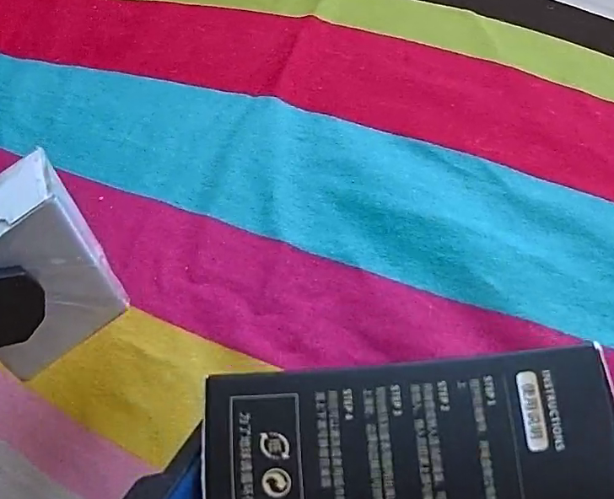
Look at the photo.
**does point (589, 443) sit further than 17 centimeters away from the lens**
No

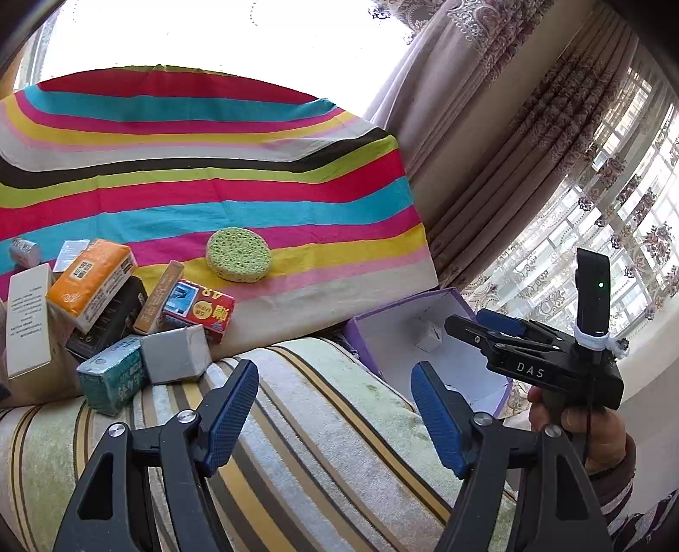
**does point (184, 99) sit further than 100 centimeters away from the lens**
No

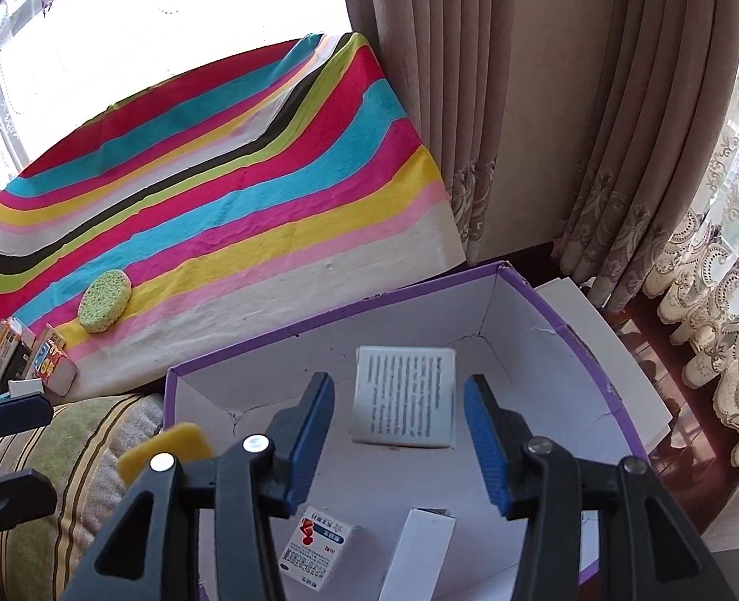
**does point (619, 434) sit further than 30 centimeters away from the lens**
No

